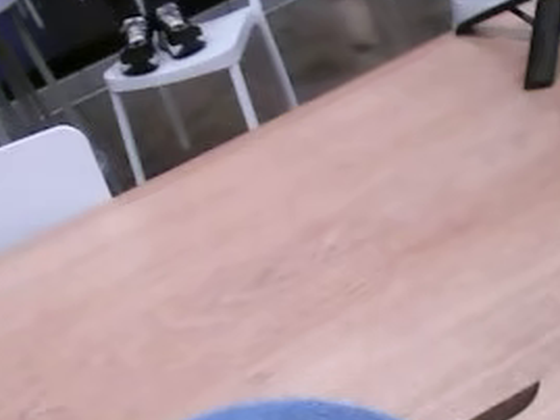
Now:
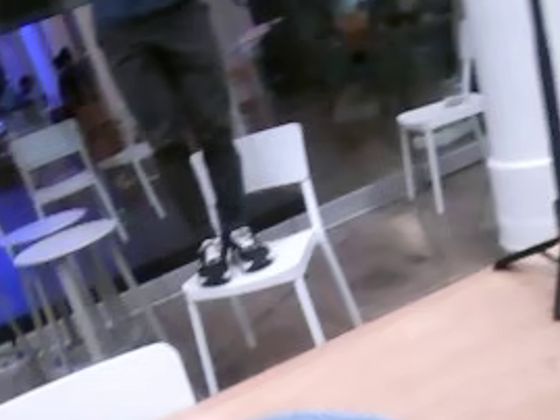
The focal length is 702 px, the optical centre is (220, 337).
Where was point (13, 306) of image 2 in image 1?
out of view
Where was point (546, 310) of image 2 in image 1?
[514, 79]
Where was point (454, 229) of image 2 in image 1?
[404, 14]
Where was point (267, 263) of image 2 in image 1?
[198, 46]
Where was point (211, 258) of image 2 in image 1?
[134, 41]
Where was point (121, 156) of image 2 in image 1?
out of view
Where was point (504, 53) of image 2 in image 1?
out of view
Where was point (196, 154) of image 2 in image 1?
out of view
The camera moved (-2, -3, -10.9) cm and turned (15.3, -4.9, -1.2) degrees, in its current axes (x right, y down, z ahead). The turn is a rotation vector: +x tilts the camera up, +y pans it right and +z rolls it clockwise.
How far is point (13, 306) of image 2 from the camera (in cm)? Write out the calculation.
In image 1: out of view, so can't triangulate
Depth ≈ 379.7 cm
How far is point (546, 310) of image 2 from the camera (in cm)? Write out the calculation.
In image 1: (514, 79)
Lens distortion: small
Without the rotation = (514, 79) rotated by (-15.3, 4.9, 1.2) degrees = (571, 278)
Parallax in y = 278 - 310 = -32 px
Pixels from centre = 278 - 337 = -59 px
Depth = (focal length × move down - pixels from centre × move ahead) / parallax = (702 × (-3) - (-59) × (-10.9)) / (-32) = (-2106 - 643.1) / (-32) = -2749.1 / (-32) = 85.9 cm
